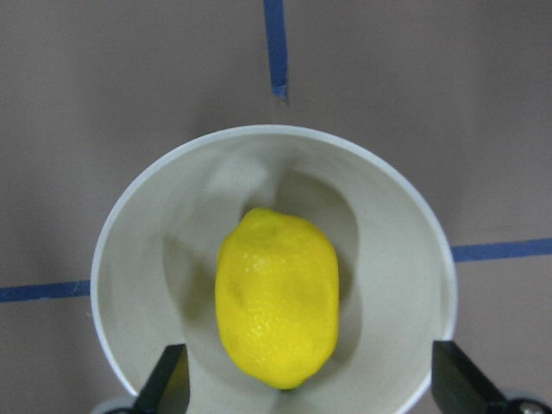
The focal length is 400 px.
Physically, the lemon is about 8.4 cm in length.
The real width of the lemon is roughly 5.6 cm.
When the lemon and the bowl are compared by distance to the camera, the closer is the lemon.
